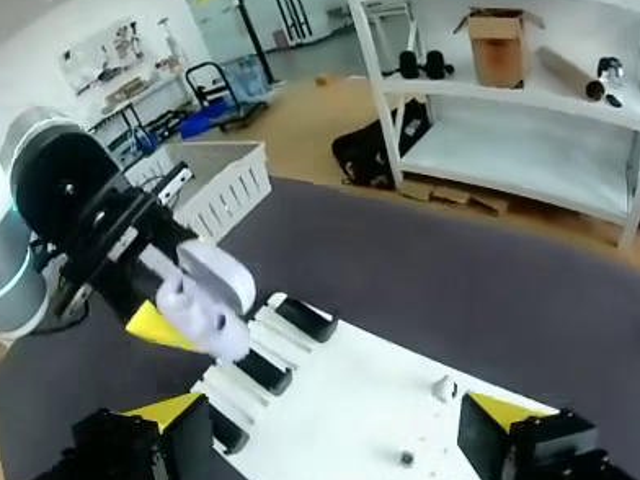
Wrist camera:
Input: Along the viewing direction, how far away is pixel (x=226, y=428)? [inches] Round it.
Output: 9 inches
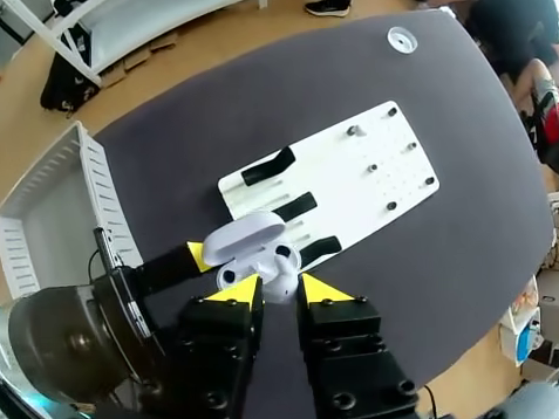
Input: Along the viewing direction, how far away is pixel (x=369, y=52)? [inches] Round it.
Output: 14 inches
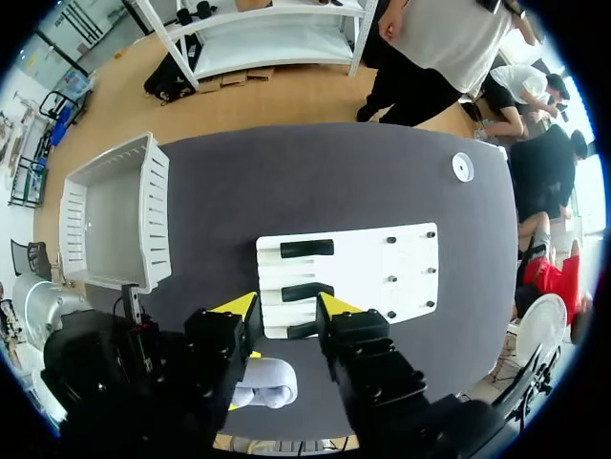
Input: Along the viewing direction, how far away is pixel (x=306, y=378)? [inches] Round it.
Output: 11 inches
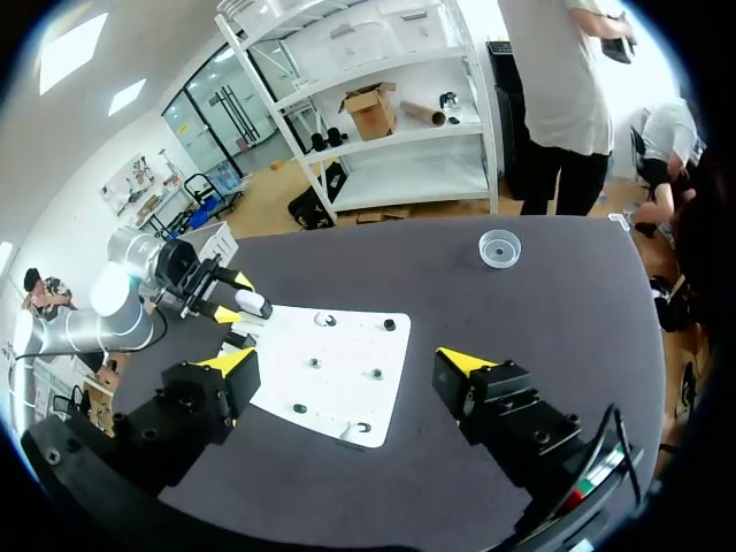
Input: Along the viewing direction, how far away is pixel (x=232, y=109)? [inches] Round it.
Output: 110 inches
